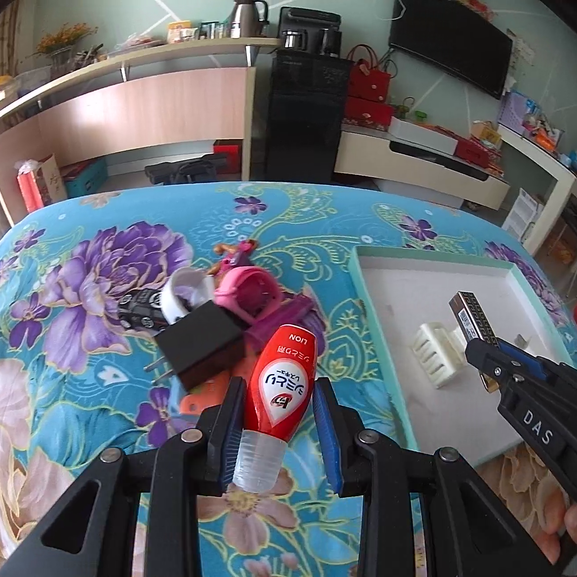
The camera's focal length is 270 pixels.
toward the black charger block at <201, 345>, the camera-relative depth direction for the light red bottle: farther
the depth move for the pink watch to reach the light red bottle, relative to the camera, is closer
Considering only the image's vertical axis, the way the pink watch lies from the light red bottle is up.
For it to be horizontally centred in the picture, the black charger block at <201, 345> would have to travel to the right.
